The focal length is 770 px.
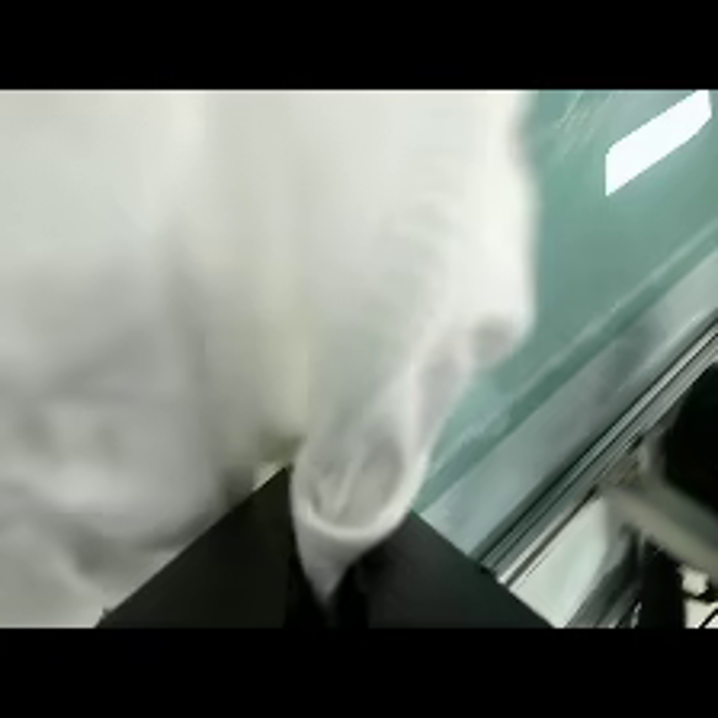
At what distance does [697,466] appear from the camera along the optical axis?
0.465 meters

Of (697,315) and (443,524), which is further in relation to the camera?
(697,315)

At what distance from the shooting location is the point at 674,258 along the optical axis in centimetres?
46.3

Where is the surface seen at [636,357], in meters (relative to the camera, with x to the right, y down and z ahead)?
(0.179, -0.008, 0.456)

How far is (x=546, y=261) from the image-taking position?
370 mm

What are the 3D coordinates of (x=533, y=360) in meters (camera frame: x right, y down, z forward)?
(0.098, -0.005, 0.378)

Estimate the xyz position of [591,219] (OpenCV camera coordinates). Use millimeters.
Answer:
(129, -77, 388)

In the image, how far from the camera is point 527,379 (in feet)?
1.240

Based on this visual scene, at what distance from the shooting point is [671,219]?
1.472ft

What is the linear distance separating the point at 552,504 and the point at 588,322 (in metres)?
0.101

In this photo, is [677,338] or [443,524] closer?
[443,524]

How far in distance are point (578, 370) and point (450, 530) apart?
119mm

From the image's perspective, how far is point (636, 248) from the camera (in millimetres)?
428

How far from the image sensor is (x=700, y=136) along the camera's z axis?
1.466 ft

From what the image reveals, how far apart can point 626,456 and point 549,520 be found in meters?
0.077

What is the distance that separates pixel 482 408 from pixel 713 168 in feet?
0.796

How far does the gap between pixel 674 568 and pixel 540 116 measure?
1.066 ft

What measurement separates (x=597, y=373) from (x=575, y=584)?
0.440ft

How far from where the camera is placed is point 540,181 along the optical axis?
1.139 feet

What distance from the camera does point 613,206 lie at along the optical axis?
0.399 meters
